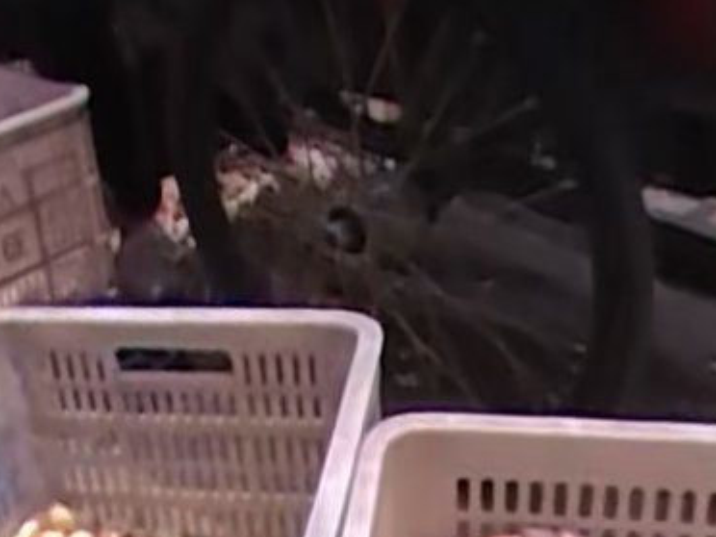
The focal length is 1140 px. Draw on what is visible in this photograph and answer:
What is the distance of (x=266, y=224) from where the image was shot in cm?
171.0

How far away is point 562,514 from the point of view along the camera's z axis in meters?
0.818

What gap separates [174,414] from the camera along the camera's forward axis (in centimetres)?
100.6

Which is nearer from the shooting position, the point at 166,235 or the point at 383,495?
the point at 383,495

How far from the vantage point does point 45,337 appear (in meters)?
0.982

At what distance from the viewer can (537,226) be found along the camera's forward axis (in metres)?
1.534

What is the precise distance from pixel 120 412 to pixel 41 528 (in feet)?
0.439

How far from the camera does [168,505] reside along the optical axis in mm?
1052

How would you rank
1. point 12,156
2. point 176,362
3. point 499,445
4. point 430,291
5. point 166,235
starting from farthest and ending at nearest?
1. point 166,235
2. point 12,156
3. point 430,291
4. point 176,362
5. point 499,445

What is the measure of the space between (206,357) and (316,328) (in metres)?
0.113

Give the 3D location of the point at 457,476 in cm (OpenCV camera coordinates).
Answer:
(7.0, 14.8, 82.2)

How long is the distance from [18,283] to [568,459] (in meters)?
0.922

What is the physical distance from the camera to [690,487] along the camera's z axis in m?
0.785

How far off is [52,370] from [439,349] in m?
0.420

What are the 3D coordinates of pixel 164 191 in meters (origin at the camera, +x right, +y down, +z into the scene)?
(-0.293, -0.117, 1.719)

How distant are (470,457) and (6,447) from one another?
451mm

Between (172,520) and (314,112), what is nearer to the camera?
(172,520)

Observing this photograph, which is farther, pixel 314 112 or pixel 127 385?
pixel 314 112

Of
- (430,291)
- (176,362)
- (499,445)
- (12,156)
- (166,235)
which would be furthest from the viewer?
(166,235)

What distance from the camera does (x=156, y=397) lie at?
99.8 cm

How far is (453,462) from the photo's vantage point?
0.820 metres

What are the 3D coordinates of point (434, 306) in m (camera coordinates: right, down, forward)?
(0.076, 0.039, 1.169)
